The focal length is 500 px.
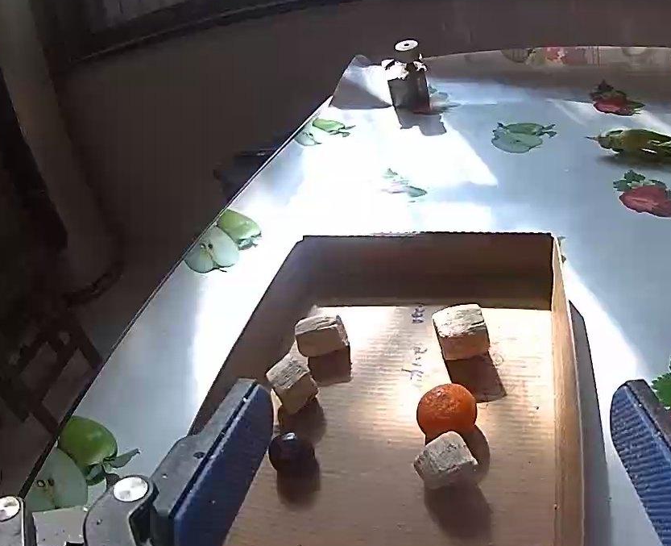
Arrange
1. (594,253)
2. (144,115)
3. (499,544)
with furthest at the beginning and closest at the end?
(144,115) → (594,253) → (499,544)

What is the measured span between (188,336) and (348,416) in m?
0.156

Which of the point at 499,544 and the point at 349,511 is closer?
the point at 499,544

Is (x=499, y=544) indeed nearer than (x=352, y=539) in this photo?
Yes

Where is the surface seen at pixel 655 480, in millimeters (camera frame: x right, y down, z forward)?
(58, 41, 73)

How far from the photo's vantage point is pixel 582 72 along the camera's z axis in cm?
61.6

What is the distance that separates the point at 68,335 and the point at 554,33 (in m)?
1.830

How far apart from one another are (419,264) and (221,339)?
6.52 inches

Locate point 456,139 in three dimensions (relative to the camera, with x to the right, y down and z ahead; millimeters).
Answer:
(144, -162, 574)

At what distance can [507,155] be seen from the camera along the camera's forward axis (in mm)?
519

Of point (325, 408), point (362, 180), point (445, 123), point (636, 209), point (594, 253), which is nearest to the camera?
point (325, 408)

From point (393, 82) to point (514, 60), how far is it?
7.48 inches

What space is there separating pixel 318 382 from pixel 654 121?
53.8cm

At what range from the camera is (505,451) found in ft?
0.817

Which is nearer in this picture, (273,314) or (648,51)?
(273,314)

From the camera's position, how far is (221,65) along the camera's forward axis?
4.939 ft

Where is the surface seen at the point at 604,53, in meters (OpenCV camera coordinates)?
(0.381, -0.324, 0.594)

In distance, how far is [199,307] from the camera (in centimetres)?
40.5

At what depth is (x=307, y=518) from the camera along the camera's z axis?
248 millimetres

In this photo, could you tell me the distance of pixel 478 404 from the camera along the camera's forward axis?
0.278m

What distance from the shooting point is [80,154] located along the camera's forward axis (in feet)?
6.248

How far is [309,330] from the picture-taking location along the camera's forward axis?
13.00 inches

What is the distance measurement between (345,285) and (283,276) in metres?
0.050
